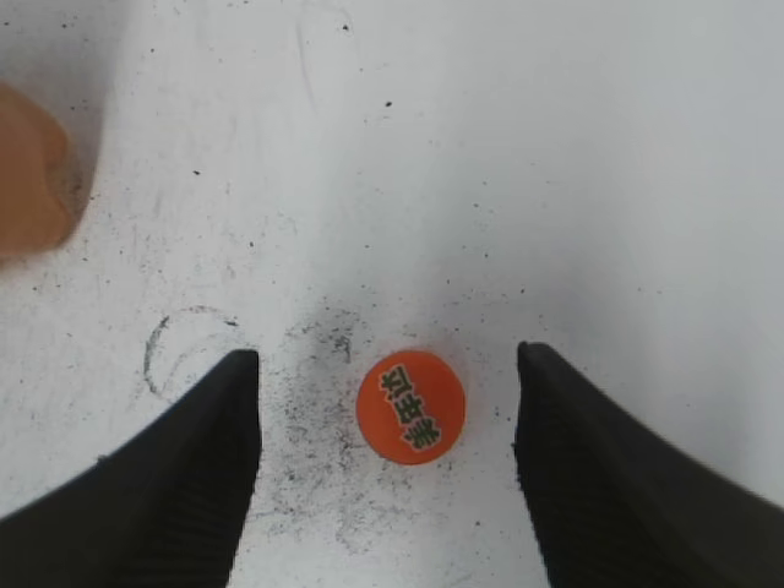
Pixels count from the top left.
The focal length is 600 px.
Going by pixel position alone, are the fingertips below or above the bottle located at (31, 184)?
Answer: Below.
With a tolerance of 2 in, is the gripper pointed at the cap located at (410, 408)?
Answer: Yes.
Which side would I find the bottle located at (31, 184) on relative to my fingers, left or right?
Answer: Left.
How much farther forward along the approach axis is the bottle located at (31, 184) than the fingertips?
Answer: 5.3 cm.
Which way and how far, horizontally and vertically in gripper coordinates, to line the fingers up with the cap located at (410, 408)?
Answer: 0.6 cm right, 2.2 cm down.
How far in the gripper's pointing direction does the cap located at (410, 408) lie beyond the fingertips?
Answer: 2.6 cm.
